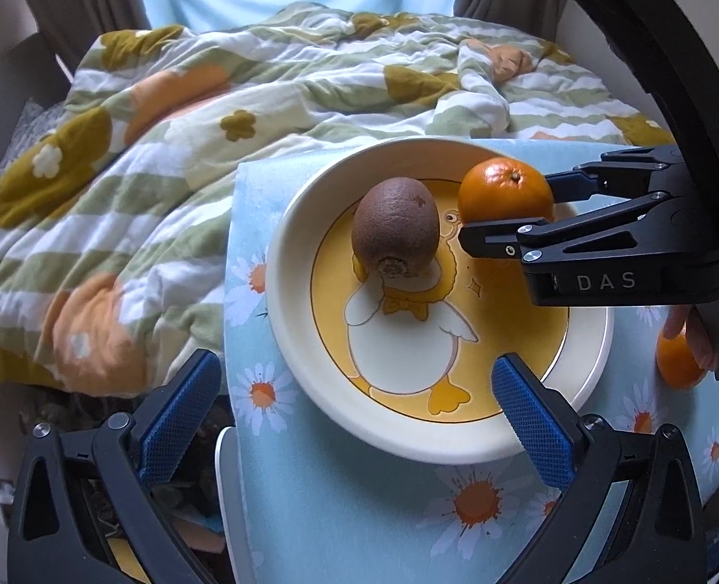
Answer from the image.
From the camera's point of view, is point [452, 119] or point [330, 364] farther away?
point [452, 119]

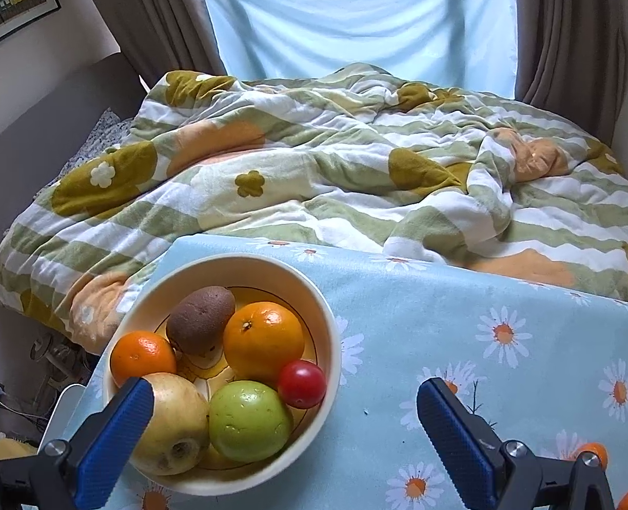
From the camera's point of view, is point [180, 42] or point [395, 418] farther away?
point [180, 42]

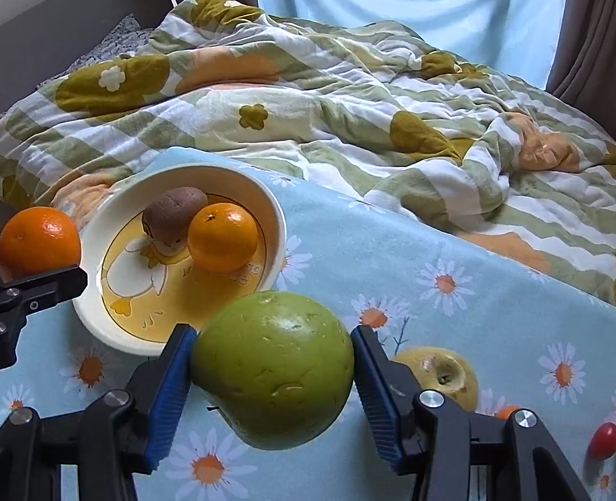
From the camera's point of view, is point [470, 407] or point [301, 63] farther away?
point [301, 63]

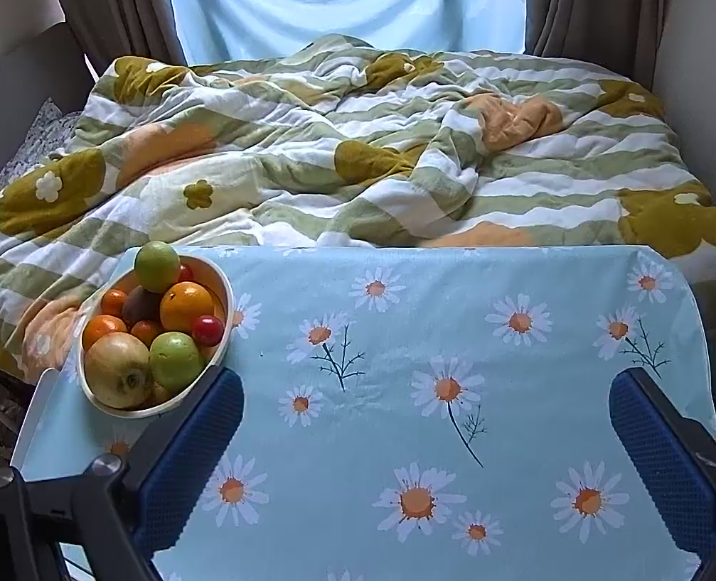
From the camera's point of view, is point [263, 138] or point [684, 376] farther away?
point [263, 138]

